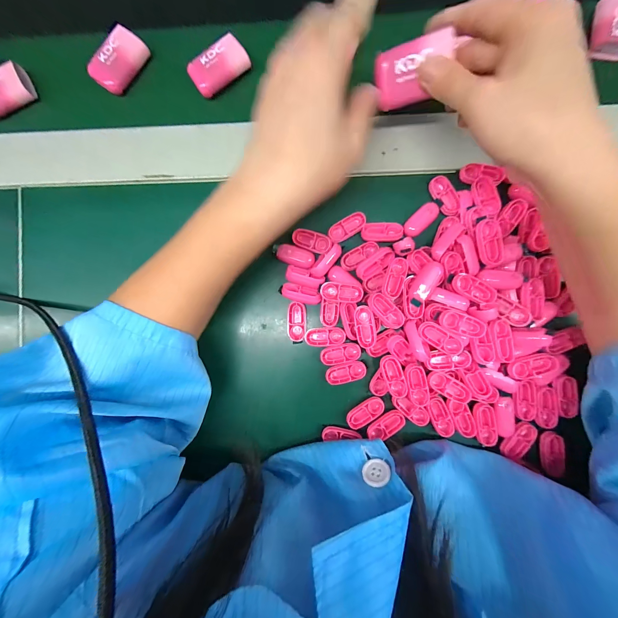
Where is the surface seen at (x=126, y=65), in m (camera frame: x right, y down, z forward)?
(-0.163, -0.218, 0.252)

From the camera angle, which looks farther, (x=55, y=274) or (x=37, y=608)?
(x=55, y=274)

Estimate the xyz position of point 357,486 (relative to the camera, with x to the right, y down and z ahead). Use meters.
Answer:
(0.034, 0.125, 0.199)

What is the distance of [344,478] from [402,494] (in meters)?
0.042

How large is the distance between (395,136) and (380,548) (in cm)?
29.7

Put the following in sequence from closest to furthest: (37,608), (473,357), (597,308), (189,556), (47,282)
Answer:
1. (37,608)
2. (189,556)
3. (597,308)
4. (473,357)
5. (47,282)

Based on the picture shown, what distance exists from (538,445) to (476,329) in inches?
4.62

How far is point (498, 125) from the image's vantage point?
0.159 m

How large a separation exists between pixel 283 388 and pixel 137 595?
20.2 cm

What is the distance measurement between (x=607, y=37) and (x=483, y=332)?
26.9cm

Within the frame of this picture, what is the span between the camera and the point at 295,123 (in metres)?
0.157

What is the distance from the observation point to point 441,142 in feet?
0.774

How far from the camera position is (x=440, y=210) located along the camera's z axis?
0.238 metres

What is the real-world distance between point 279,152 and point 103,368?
165mm

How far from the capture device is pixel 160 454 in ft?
0.564

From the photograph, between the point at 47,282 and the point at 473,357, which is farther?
the point at 47,282

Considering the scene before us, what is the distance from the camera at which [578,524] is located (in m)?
0.160

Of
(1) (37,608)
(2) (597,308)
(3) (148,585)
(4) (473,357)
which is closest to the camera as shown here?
(1) (37,608)

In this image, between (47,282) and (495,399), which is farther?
(47,282)

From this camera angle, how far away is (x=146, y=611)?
123 mm

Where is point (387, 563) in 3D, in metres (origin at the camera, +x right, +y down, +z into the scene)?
(0.042, 0.136, 0.150)

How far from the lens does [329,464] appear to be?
215 millimetres

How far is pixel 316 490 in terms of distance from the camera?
19.9 cm
